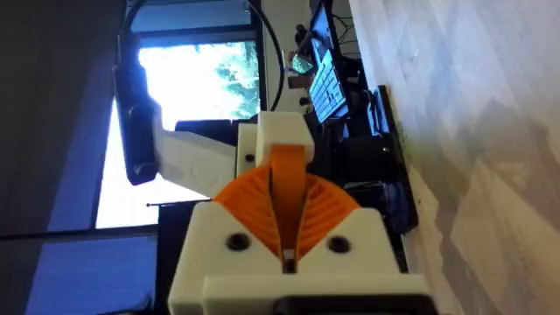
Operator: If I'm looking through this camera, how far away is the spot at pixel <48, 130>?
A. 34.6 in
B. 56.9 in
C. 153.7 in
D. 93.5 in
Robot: D. 93.5 in
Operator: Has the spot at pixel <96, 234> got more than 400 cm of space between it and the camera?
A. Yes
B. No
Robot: B. No
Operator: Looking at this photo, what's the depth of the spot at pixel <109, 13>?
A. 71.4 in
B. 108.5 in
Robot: B. 108.5 in
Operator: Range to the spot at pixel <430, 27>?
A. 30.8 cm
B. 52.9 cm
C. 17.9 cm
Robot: A. 30.8 cm
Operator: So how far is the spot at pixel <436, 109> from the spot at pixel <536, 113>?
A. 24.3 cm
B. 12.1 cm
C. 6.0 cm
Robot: B. 12.1 cm
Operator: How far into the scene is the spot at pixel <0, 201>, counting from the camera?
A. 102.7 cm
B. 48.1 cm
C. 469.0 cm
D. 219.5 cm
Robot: D. 219.5 cm
